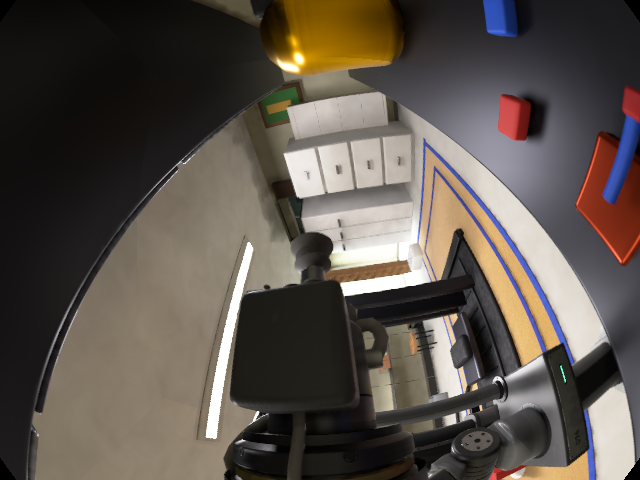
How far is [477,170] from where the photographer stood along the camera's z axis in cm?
180.5

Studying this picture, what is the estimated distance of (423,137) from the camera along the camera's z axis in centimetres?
301.0

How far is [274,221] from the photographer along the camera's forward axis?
17.260 ft

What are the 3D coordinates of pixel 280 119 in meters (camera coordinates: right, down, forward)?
(-0.747, -2.278, 3.967)

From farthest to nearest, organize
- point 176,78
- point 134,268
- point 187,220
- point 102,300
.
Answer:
1. point 187,220
2. point 134,268
3. point 102,300
4. point 176,78

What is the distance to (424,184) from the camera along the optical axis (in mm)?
3438

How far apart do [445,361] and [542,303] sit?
8.752 ft

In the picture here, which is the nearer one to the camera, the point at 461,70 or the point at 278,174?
the point at 461,70

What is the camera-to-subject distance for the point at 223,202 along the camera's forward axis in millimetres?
3076

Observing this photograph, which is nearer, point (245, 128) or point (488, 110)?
point (488, 110)

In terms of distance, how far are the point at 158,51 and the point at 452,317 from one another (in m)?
3.866

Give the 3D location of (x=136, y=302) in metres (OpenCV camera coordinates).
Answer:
(-1.445, 0.492, 1.394)

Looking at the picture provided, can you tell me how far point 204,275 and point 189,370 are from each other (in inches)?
42.40

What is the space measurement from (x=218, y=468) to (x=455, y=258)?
3737mm

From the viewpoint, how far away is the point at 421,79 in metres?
0.676

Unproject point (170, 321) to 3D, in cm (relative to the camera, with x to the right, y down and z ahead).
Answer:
(-136.1, 74.2, 173.2)

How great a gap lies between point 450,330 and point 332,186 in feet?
10.074

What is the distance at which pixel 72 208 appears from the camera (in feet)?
0.926

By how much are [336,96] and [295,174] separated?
5.241ft

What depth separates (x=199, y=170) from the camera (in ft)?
8.307

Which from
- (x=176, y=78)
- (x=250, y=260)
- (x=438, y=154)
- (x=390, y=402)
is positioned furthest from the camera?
(x=390, y=402)

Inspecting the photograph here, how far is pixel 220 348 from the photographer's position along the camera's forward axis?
2371 millimetres

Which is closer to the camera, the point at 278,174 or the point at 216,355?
the point at 216,355
